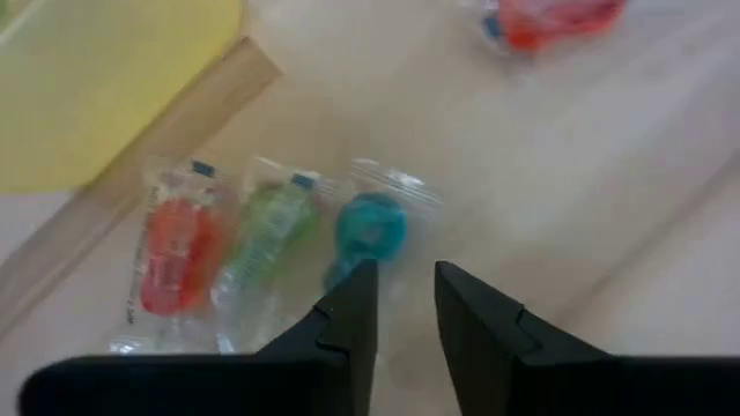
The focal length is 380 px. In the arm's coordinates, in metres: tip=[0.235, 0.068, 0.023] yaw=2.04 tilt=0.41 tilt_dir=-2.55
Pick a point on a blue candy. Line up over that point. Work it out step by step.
Blue candy: at (370, 228)
Going straight down, the gripper lands at: (405, 266)
Gap right in the picture ≈ -0.013 m
Gap up in the picture ≈ 0.014 m
Picture right, in the arm's axes = (cos(yaw), sin(yaw)) = (cos(2.04), sin(2.04)) = (-0.452, 0.892)
Picture up, in the arm's axes = (-sin(yaw), cos(yaw)) = (-0.892, -0.452)
Move = gap right × picture right + gap up × picture up = -0.013 × (-0.452, 0.892) + 0.014 × (-0.892, -0.452) = (-0.007, -0.018) m
Goal = tip + move = (0.235, 0.068) + (-0.007, -0.018) = (0.228, 0.050) m
Length of the move = √((-0.007)² + (-0.018)²) = 0.019 m
Lined up to begin with (within 0.02 m)? 0.019 < 0.02, so yes
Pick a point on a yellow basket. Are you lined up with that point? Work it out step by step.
Yellow basket: at (104, 81)
Going straight down, the gripper lands at: (405, 266)
Gap right in the picture ≈ -0.095 m
Gap up in the picture ≈ 0.060 m
Picture right, in the arm's axes = (cos(yaw), sin(yaw)) = (cos(2.04), sin(2.04)) = (-0.452, 0.892)
Picture up, in the arm's axes = (-sin(yaw), cos(yaw)) = (-0.892, -0.452)
Move = gap right × picture right + gap up × picture up = -0.095 × (-0.452, 0.892) + 0.060 × (-0.892, -0.452) = (-0.011, -0.112) m
Goal = tip + move = (0.235, 0.068) + (-0.011, -0.112) = (0.224, -0.044) m
Length of the move = √((-0.011)² + (-0.112)²) = 0.113 m
Lined up (within 0.02 m)? 0.113 ≥ 0.02, so no
